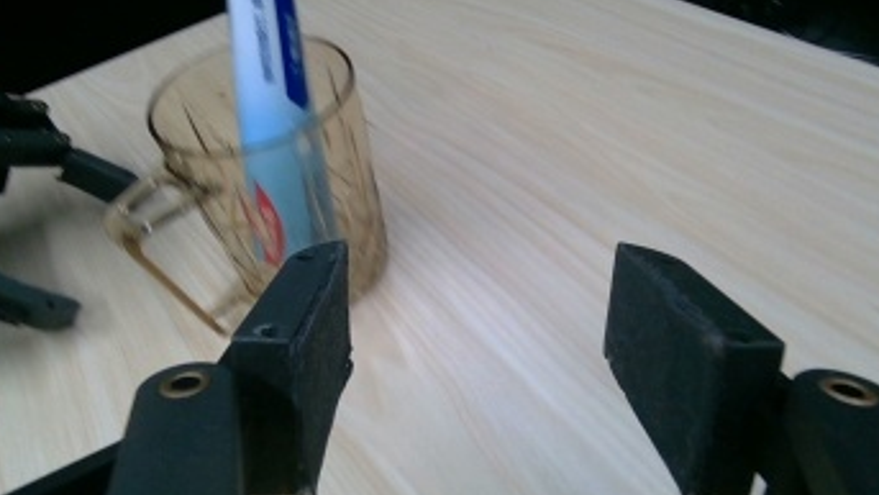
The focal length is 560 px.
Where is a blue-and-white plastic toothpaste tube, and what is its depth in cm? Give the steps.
Pixel: (283, 162)
Edges: (235, 101), (306, 89)
Size in pixels = √((306 − 235)² + (101 − 89)²) = 72 px
Real size ≈ 2.4 cm
Depth = focal length × real size ÷ size in pixels = 560 × 2.4 ÷ 72 = 18.7 cm
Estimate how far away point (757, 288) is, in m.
0.245
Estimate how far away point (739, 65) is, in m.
0.355
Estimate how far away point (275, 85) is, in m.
0.188
